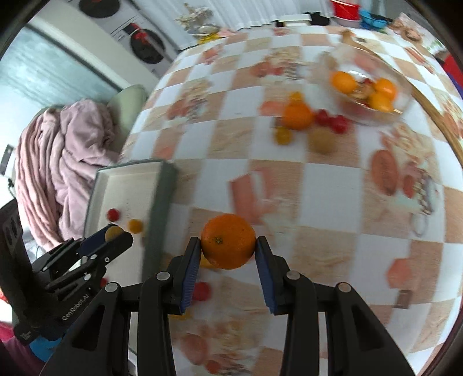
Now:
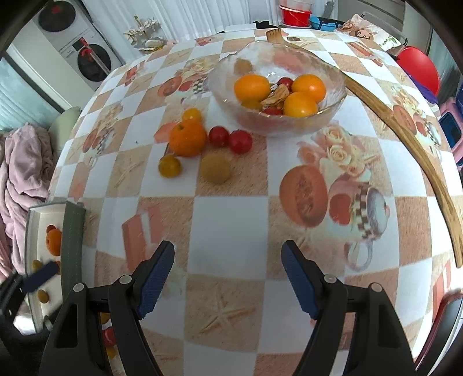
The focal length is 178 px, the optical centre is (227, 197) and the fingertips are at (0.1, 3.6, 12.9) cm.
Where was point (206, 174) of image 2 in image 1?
[313, 146]
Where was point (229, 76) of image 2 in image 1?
[325, 69]
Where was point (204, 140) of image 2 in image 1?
[310, 119]
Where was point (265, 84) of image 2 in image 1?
[351, 81]
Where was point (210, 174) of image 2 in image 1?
[318, 146]
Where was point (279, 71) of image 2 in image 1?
[358, 70]
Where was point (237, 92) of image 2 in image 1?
[335, 84]
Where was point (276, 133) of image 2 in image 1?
[365, 121]
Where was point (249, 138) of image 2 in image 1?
[345, 122]
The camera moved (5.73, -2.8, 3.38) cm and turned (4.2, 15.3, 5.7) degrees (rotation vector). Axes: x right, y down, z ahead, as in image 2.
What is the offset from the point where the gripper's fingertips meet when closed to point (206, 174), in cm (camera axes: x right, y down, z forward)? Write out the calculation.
Match in image 1: (313, 146)
Lens distortion: too large to triangulate
Estimated depth ≈ 13.8 cm
Right of the camera = (x − centre x) × depth / focal length = (206 − 227) × 13.8 / 178 = -1.6 cm
Down from the camera = (y − centre y) × depth / focal length = (174 − 197) × 13.8 / 178 = -1.8 cm
Offset = (right, down, depth) − fingertips = (-1.6, -1.8, 13.8) − (0.1, 3.6, 12.9) = (-1.7, -5.4, 0.9) cm
Would closing now pinch that exact spot? no
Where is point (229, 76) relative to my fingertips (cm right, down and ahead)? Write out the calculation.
Match in image 1: (325, 69)
Lens distortion: too large to triangulate
Estimated depth ≈ 15.4 cm
Right of the camera ≈ 0.3 cm
Down from the camera ≈ -12.6 cm
Offset = (right, down, depth) − fingertips = (0.3, -12.6, 15.4) − (0.1, 3.6, 12.9) = (0.2, -16.2, 2.5) cm
Would closing now pinch that exact spot? no
